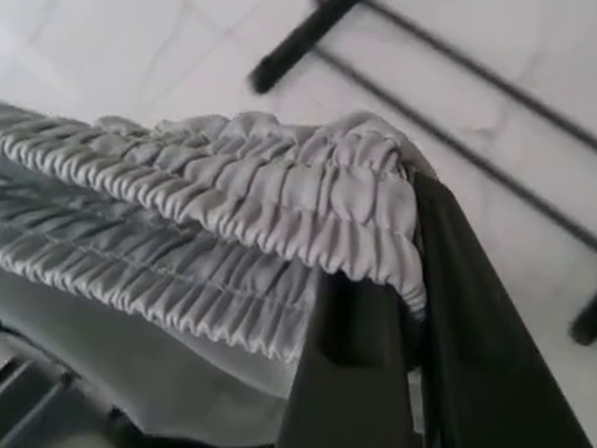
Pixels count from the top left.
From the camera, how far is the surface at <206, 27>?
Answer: 120.6 centimeters
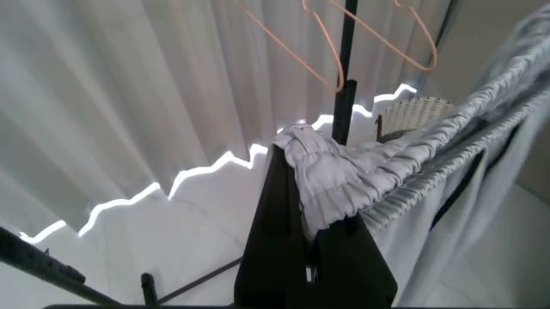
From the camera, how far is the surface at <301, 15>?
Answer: 113.0 centimeters
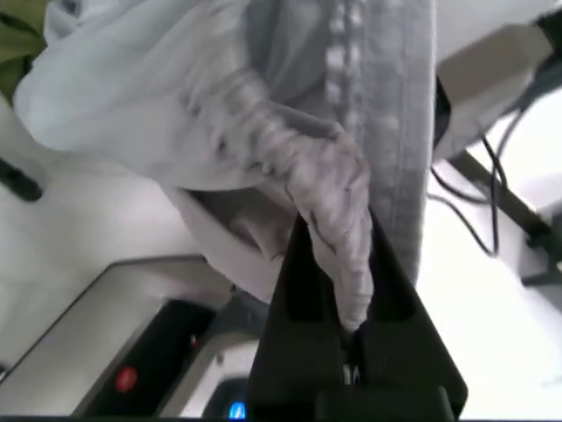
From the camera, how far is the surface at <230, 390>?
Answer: 35.0 centimeters
